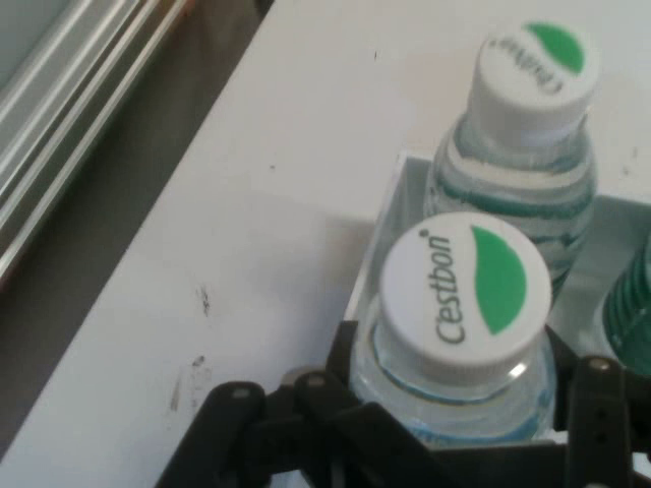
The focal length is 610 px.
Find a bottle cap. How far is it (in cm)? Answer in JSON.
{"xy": [536, 68], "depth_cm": 16.3}
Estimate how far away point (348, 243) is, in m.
0.359
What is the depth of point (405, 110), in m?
0.397
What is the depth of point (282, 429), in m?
0.125
